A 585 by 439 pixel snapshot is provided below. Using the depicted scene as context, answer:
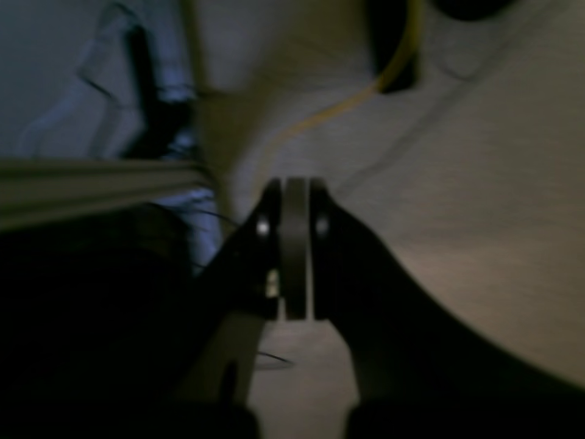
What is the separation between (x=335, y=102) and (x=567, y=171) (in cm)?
55.5

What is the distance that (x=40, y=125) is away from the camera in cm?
82.0

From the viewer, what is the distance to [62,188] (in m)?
0.364

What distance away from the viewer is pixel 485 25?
0.700 m

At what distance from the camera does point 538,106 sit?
28.38 inches

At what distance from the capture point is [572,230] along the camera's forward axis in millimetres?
756

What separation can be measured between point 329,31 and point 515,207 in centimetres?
58.7

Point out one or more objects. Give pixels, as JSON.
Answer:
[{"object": "yellow cable", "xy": [340, 107]}]

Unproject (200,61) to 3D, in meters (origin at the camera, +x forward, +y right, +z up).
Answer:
(0.766, -0.209, 0.359)

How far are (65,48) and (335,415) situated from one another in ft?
3.693

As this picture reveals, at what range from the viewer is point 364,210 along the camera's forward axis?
0.799m

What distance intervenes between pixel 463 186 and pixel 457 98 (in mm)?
200

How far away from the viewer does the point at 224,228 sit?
0.807m

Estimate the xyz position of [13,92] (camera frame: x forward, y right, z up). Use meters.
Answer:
(0.810, -0.663, 0.302)

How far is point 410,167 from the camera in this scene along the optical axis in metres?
0.772
